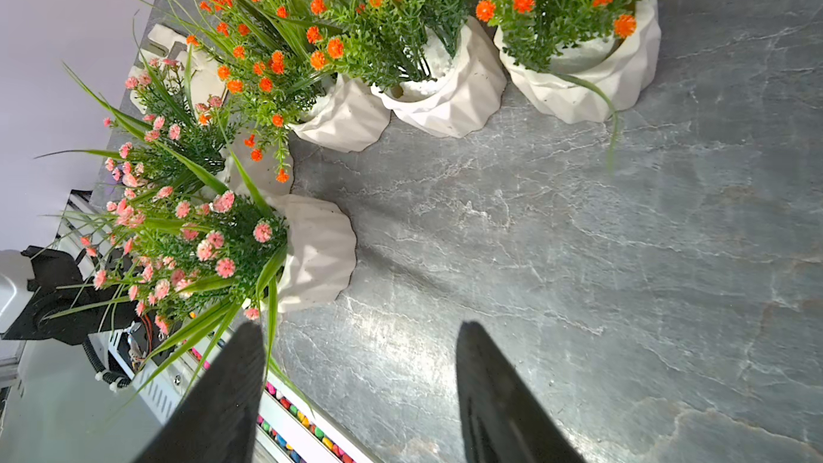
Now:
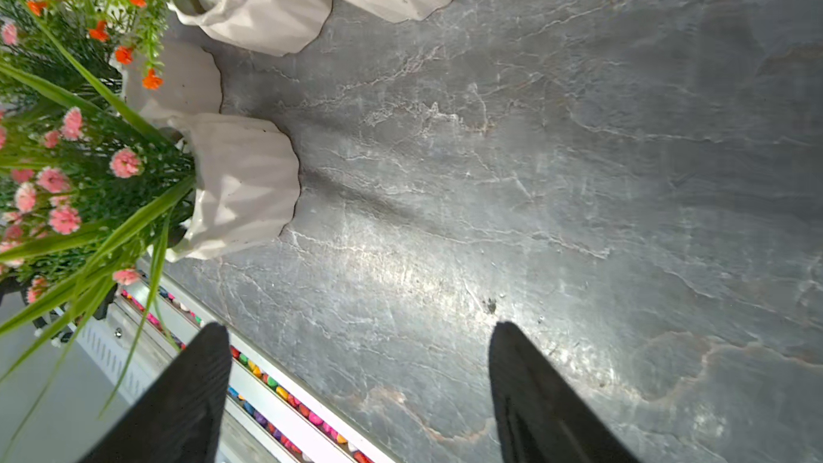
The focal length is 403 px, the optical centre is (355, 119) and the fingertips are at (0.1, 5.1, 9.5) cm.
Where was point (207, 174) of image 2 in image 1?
[295, 243]
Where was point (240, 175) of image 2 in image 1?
[317, 246]
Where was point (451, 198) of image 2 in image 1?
[480, 278]
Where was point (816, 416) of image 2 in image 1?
out of view
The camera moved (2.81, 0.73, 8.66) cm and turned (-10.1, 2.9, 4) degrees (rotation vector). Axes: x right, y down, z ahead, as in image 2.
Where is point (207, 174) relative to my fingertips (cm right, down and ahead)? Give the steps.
Match in image 1: (295, 243)
Lens distortion: small
Corrected for the turn = (295, 243) rotated by (10.1, -2.9, -4) degrees = (283, 174)
Shift in x = 283 - 207 = 76 px
Pixels from centre = 283 - 355 = -72 px
Depth = (focal length * move right - pixels from centre * move ahead) / shift = (403 * 2.81 - (-72) * 8.66) / 76 = (1132.43 - (-623.52)) / 76 = 1755.95 / 76 = 23.1 cm
Right of the camera ~ -8.4 cm
Down from the camera ~ 2.9 cm
From the fingertips = (right, down, depth) - fingertips = (-8.4, 2.9, 23.1) - (0.1, 5.1, 9.5) = (-8.5, -2.2, 13.6) cm
If I closed now, would that point be between the fingertips? no
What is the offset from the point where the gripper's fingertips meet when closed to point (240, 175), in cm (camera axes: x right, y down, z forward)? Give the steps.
Match in image 1: (317, 246)
Lens distortion: small
Corrected for the turn = (317, 246) rotated by (10.1, -2.9, -4) degrees = (304, 175)
Shift in x = 304 - 240 = 64 px
Pixels from centre = 304 - 355 = -51 px
Depth = (focal length * move right - pixels from centre * move ahead) / shift = (403 * 2.81 - (-51) * 8.66) / 64 = (1132.43 - (-441.66)) / 64 = 1574.09 / 64 = 24.6 cm
Right of the camera ~ -7.0 cm
Down from the camera ~ 3.2 cm
From the fingertips = (right, down, depth) - fingertips = (-7.0, 3.2, 24.6) - (0.1, 5.1, 9.5) = (-7.1, -1.9, 15.1) cm
If I closed now, would that point be between the fingertips? no
